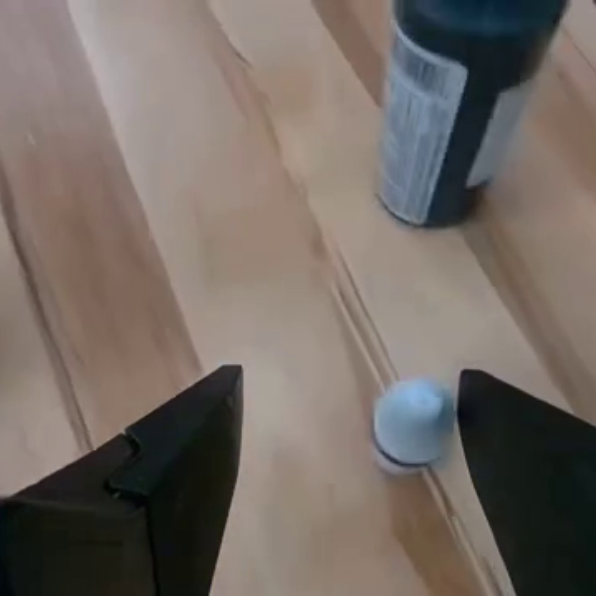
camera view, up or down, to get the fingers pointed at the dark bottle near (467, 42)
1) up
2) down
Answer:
1
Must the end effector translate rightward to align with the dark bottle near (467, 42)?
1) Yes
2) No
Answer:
1
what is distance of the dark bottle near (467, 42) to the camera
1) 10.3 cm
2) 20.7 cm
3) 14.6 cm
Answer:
1
